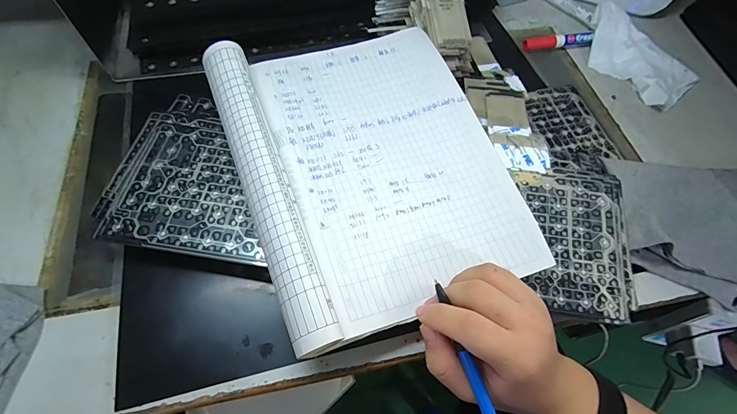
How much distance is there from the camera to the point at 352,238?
289 millimetres

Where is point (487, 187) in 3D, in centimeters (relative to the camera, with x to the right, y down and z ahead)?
(10.7, -1.7, 32.4)

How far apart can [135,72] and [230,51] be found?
170mm

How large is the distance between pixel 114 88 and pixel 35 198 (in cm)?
15.0

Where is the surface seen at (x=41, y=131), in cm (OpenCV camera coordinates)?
(-34.4, -8.0, 37.8)

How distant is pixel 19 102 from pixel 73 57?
0.08 meters

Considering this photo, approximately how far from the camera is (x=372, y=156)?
1.081 feet

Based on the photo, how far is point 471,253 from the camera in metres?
0.30

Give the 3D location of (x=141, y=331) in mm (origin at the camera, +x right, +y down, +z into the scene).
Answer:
(-181, 99, 286)

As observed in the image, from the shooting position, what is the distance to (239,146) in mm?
297

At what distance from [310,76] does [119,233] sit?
0.750 ft

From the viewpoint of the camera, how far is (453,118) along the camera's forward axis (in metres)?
0.35

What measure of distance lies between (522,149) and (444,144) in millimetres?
75

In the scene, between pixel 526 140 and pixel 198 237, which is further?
pixel 526 140

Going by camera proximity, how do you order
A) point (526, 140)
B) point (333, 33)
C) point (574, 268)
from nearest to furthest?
point (574, 268), point (526, 140), point (333, 33)

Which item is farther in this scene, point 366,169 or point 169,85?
point 169,85

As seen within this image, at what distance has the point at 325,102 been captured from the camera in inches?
14.07

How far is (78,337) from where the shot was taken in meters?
0.28

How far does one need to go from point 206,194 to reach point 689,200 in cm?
48.3

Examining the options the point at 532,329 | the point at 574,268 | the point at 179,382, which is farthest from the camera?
the point at 574,268

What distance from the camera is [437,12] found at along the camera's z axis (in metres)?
0.40

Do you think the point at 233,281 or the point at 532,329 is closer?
the point at 532,329

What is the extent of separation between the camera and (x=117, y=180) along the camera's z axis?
32.7cm
